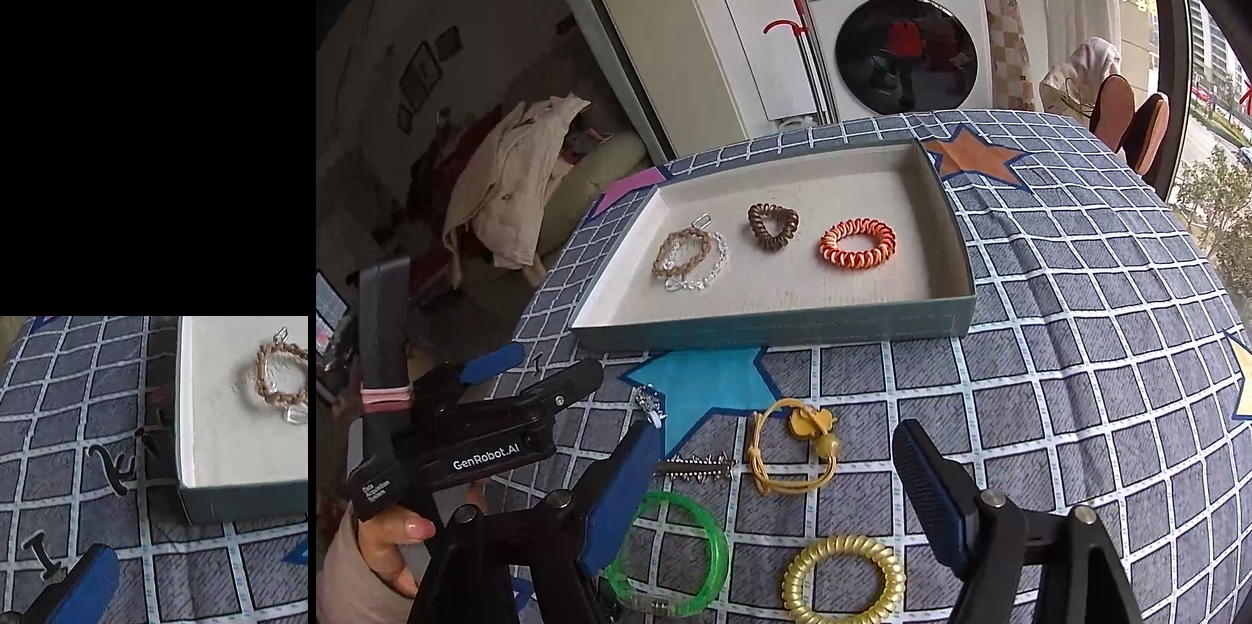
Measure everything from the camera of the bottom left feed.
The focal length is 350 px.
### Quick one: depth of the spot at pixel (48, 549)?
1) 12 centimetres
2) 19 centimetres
2

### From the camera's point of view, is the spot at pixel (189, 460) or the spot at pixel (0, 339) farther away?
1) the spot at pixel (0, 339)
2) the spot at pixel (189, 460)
1

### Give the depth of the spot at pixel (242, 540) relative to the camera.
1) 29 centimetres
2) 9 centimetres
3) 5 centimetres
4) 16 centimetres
4

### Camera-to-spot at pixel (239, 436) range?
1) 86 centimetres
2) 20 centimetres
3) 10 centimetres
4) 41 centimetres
2

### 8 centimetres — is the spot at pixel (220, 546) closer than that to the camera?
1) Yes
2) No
2

